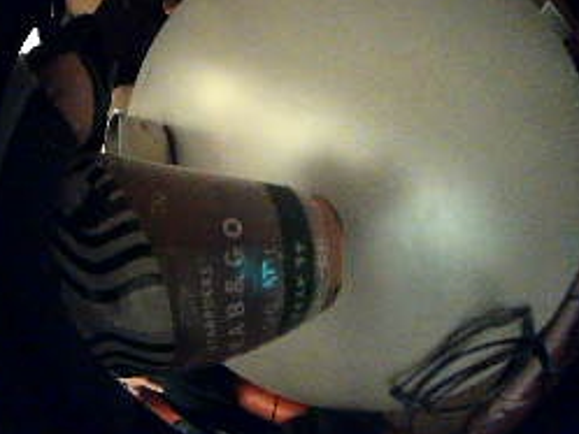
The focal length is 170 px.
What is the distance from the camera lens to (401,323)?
130 mm

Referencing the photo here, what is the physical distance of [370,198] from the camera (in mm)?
118

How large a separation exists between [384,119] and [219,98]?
17.0cm

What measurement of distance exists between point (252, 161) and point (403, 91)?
13.8 cm

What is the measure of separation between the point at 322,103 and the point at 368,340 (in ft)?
0.733

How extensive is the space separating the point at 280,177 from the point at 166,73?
0.339m

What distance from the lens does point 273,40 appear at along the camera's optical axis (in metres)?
0.118

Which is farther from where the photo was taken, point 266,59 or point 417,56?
point 266,59

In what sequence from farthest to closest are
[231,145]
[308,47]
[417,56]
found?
1. [231,145]
2. [308,47]
3. [417,56]

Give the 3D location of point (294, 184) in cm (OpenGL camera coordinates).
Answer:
(0.4, 2.7, -14.2)

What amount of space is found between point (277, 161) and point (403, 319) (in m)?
0.182

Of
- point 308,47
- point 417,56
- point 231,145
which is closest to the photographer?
point 417,56

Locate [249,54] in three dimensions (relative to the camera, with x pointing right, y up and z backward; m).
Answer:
(-0.046, 0.167, -0.132)

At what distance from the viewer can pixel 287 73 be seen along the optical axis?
12.1 cm

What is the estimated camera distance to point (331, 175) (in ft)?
0.415

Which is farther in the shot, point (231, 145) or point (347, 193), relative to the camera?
point (231, 145)

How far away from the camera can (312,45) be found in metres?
0.104

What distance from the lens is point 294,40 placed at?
11.0cm

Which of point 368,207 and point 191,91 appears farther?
point 191,91

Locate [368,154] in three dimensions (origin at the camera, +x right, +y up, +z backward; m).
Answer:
(0.056, 0.043, -0.111)

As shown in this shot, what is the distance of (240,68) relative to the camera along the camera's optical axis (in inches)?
5.52

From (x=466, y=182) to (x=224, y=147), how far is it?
0.216 metres

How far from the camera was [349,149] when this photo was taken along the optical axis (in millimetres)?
115
